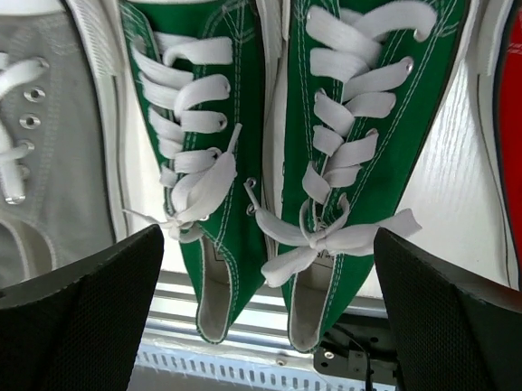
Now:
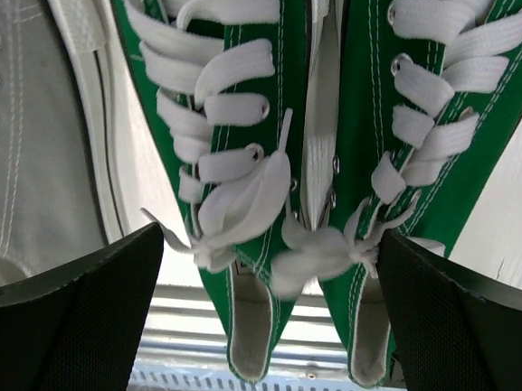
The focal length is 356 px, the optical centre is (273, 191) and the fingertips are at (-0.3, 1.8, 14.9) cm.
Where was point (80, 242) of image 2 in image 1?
[90, 220]
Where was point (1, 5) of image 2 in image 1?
[50, 43]
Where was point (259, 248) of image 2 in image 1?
[218, 227]
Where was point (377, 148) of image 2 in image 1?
[309, 158]
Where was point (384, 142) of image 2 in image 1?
[313, 153]
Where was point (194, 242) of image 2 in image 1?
[168, 217]
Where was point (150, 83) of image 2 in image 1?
[145, 101]
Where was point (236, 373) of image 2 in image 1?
[202, 335]
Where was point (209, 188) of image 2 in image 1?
[180, 177]
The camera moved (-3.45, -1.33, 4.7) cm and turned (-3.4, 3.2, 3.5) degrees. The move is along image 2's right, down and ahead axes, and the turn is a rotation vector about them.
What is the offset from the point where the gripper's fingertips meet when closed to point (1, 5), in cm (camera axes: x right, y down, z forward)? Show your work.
Same point in image 1: (50, 43)
Lens distortion: small
With the camera's turn undone = (50, 43) rotated by (3.4, -3.2, -3.5) degrees = (5, 27)
Disparity in y = 27 - 5 = 22 px
Pixels from centre = 27 - 191 = -164 px
Depth = (focal length * move down - pixels from centre * move ahead) / disparity = (356 * (-1.33) - (-164) * 4.7) / 22 = (-473.48 - (-770.8)) / 22 = 297.32 / 22 = 13.5 cm
Right of the camera ~ -10.5 cm
Down from the camera ~ -7.1 cm
Offset = (right, down, depth) - fingertips = (-10.5, -7.1, 13.5) - (-0.3, 1.8, 14.9) = (-10.2, -8.9, -1.4) cm
Is that point where the fingertips would close? no
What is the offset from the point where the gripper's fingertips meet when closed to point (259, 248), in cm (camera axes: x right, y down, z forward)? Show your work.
Same point in image 1: (218, 227)
Lens distortion: small
With the camera's turn undone = (218, 227) rotated by (3.4, -3.2, -3.5) degrees = (199, 210)
Disparity in x = 199 - 259 = -60 px
Pixels from centre = 199 - 273 = -74 px
Depth = (focal length * move right - pixels from centre * move ahead) / disparity = (356 * (-3.45) - (-74) * 4.7) / (-60) = (-1228.2 - (-347.8)) / (-60) = -880.4 / (-60) = 14.7 cm
Right of the camera = (x - centre x) * depth / focal length = (259 - 273) * 14.7 / 356 = -0.6 cm
Down from the camera = (y - centre y) * depth / focal length = (248 - 191) * 14.7 / 356 = 2.4 cm
Offset = (right, down, depth) - fingertips = (-0.6, 2.4, 14.7) - (-0.3, 1.8, 14.9) = (-0.3, 0.6, -0.2) cm
Is that point where the fingertips would close? yes
